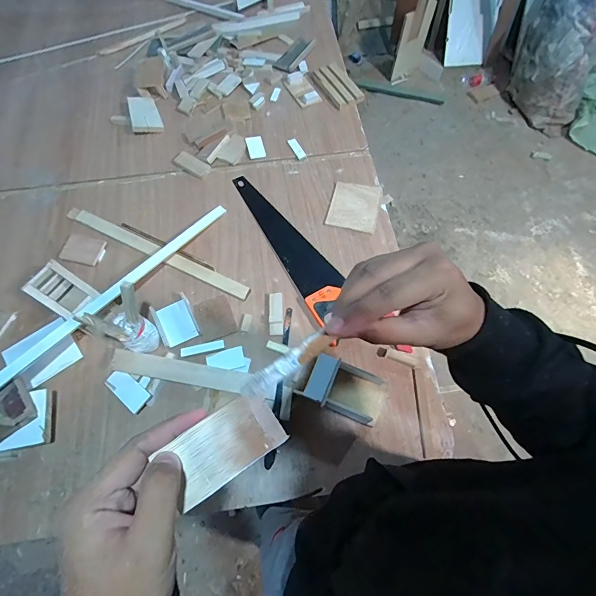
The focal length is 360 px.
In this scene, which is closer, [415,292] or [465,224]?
[415,292]

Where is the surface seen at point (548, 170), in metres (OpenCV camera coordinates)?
(1.287, -0.657, 1.861)

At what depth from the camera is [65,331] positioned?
74.9cm

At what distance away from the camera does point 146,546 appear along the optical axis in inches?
7.50

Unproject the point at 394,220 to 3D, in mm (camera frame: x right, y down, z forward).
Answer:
(481, -384, 1803)

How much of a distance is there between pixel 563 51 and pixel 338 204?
1926 millimetres

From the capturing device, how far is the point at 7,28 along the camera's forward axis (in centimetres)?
126.6

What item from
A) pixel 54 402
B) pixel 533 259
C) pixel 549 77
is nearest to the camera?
pixel 54 402

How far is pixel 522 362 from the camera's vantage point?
0.303 meters

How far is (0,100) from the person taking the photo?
1.091m

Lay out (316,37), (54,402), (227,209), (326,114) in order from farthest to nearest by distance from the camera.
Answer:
(316,37) > (326,114) > (227,209) > (54,402)

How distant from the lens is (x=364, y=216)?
87.5 centimetres

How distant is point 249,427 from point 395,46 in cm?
284.0

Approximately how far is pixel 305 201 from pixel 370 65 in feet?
6.507

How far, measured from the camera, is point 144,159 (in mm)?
984

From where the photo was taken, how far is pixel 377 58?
7.783 ft

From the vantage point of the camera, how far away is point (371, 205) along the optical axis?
88.7 cm

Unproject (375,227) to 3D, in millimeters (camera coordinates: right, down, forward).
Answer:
(184, -168, 862)

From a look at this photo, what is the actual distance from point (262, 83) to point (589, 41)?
193.8 centimetres

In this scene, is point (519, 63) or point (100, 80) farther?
point (519, 63)

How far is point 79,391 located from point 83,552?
2.042 feet

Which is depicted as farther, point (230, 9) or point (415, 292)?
point (230, 9)

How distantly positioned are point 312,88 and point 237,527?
144.7cm
